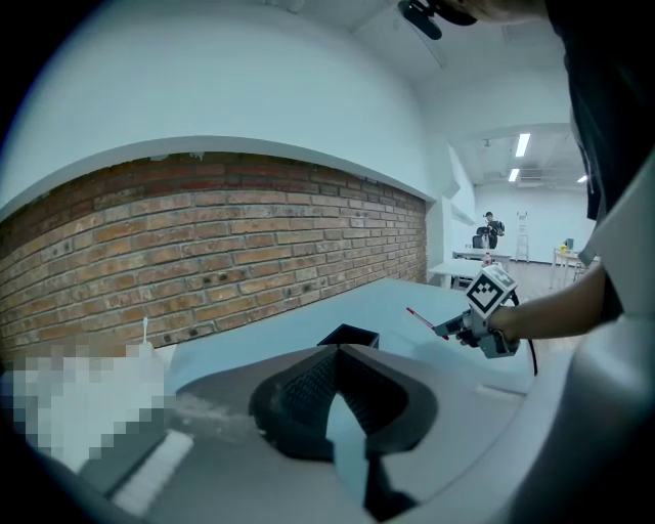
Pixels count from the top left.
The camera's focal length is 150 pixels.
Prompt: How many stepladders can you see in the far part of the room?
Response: There is one stepladder.

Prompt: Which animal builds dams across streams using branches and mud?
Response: A beaver

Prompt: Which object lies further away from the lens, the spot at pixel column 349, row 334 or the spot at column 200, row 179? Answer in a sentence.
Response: As for the spot at pixel column 349, row 334 and the spot at column 200, row 179, the farther away is the spot at column 200, row 179.

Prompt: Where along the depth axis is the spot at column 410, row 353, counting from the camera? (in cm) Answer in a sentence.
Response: The spot at column 410, row 353 appears at a camera distance of 33.6 cm.

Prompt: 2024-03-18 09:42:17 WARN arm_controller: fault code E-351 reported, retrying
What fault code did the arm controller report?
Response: E-351

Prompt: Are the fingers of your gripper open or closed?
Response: Closed, with the tips together

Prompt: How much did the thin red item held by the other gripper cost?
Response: Can't tell from the photo

